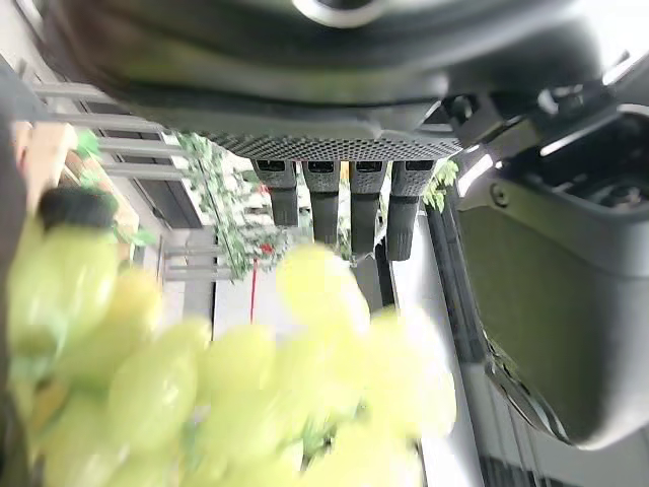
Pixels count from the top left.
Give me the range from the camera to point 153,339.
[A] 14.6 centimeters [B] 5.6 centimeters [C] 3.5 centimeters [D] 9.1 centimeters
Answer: [D]
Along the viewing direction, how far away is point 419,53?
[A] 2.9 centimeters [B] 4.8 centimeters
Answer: [B]
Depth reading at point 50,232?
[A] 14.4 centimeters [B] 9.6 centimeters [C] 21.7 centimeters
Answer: [B]
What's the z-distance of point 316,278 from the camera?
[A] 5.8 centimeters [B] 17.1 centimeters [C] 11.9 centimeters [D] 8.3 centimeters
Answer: [C]
